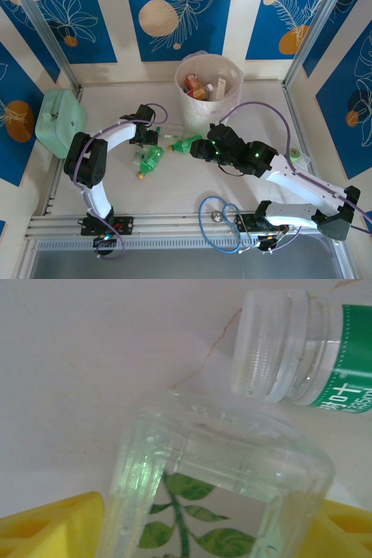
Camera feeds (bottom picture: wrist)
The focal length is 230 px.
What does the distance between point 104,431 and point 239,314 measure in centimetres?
8.6

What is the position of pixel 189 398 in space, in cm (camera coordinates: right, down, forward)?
(0.2, -1.0, 11.1)

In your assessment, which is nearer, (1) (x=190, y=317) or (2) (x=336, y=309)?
(2) (x=336, y=309)

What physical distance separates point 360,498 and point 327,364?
0.283ft

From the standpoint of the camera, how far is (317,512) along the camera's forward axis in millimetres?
71

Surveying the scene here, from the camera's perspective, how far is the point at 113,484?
118mm

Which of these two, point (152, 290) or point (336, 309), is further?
point (152, 290)

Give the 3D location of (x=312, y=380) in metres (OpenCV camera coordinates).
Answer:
(0.040, -0.012, 0.072)

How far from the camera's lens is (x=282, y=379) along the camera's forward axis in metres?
0.07

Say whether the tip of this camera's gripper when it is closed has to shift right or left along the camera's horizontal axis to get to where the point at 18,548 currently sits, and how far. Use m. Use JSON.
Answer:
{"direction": "left", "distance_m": 0.044}

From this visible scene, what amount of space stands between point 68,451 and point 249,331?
0.10 m

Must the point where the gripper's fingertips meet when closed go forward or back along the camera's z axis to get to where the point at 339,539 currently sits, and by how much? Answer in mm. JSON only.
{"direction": "back", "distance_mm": 36}

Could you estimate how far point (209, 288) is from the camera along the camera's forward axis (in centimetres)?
10.4

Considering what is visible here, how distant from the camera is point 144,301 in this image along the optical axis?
0.348 feet

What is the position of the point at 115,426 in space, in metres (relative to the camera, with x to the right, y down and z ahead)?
(-0.036, 0.004, 0.115)

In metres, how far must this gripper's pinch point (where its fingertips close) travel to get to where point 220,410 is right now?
0.04

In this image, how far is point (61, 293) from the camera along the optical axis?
10.7cm

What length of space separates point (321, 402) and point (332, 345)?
0.066 ft

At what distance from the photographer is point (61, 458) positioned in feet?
0.39

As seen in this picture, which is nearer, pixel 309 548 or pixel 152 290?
pixel 309 548

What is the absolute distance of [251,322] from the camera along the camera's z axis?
7.2 cm

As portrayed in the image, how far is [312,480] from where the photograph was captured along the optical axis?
111 millimetres

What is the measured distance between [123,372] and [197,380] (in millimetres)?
36

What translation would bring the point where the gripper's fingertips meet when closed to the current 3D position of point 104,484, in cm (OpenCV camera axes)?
(-4.4, 0.0, 2.6)

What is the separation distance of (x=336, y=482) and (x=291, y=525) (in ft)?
0.18
